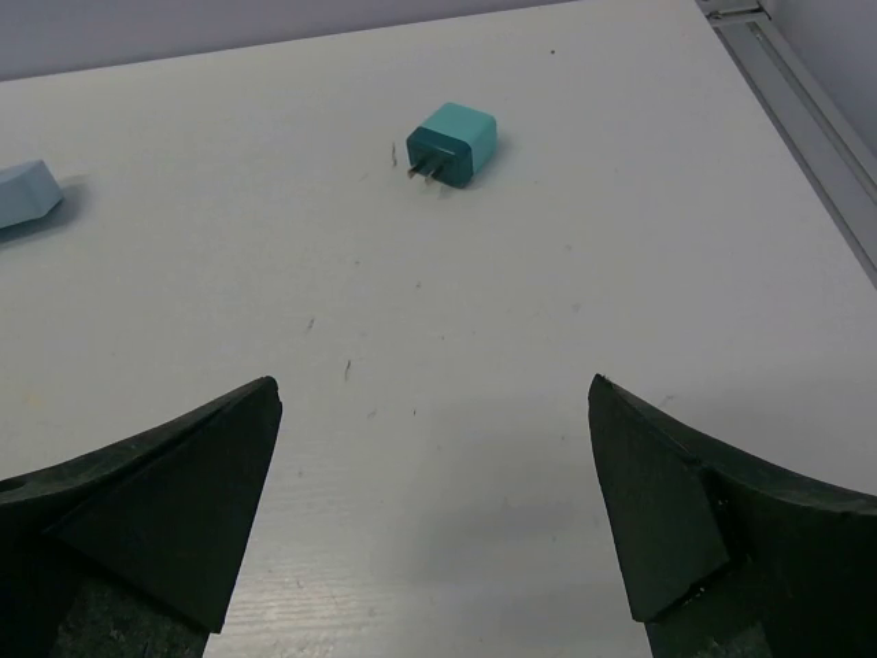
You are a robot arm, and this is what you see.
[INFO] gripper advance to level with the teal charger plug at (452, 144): 21.2 centimetres.
